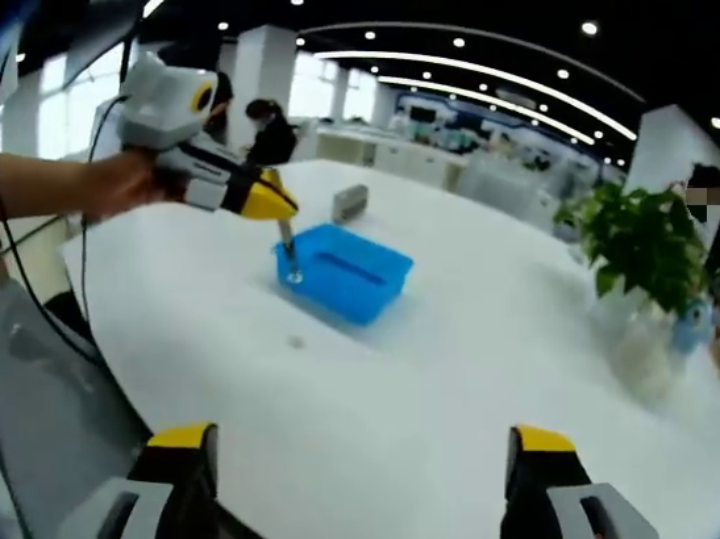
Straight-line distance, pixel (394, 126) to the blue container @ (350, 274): 219.2 inches.
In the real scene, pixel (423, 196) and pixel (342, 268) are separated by 23.8 inches, point to point.
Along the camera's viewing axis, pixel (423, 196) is 36.7 inches out.
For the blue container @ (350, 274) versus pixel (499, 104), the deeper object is pixel (499, 104).
